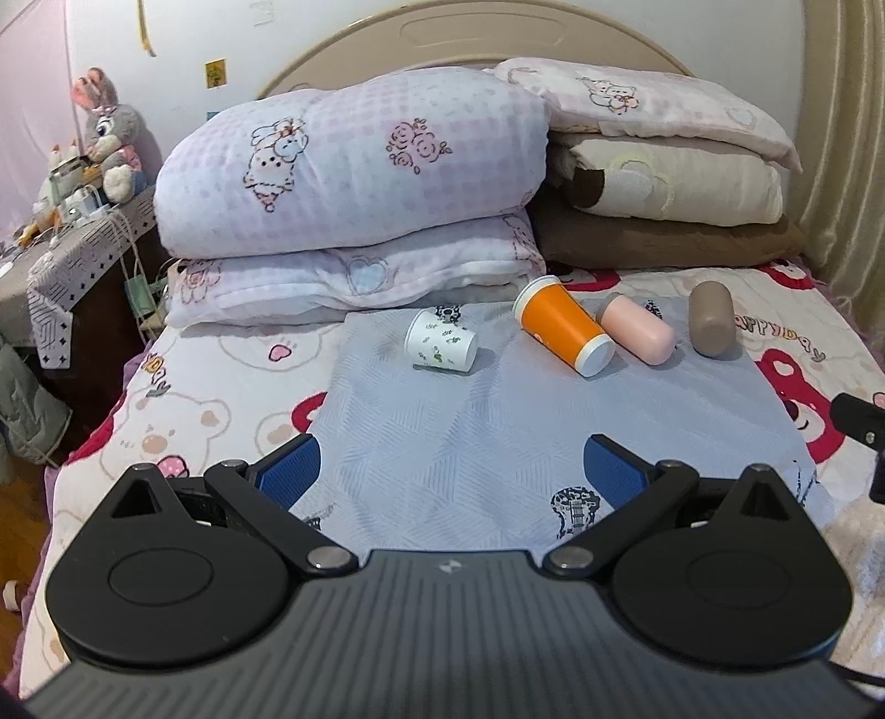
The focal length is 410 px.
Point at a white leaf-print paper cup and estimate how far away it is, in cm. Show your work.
Pixel: (441, 347)
Endpoints: (406, 333), (476, 351)
Apparent size = √((476 - 406)² + (351 - 333)²) = 72 px
Actual size ≈ 9.3 cm
Distance = focal length × actual size / apparent size = 410 × 9.3 / 72 = 53.0 cm
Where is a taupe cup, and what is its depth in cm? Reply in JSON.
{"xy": [711, 325], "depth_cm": 50.3}
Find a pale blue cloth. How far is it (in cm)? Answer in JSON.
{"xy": [470, 443], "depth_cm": 46.2}
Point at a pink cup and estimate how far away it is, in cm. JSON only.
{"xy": [638, 335], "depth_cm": 52.4}
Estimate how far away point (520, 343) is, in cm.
59.2
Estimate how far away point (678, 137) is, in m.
0.620
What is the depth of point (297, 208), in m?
0.547
